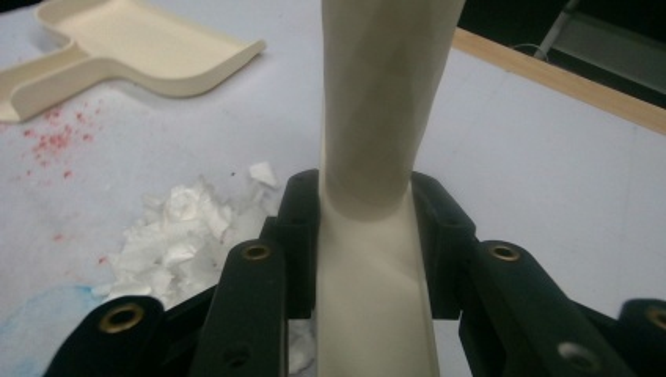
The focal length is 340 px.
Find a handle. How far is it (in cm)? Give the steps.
Location: (43, 82)
Opposite edges: (38, 59), (59, 101)
Size in pixels = sqrt((59 - 38)**2 + (101 - 59)**2) = 47 px
True size ~ 3.4 cm
Distance from the camera = focal length * true size / size in pixels = 340 * 3.4 / 47 = 24.6 cm
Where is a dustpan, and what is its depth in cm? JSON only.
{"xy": [126, 41], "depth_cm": 29.8}
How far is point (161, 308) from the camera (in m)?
0.061
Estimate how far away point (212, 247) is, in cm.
15.4
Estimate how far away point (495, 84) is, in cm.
32.3
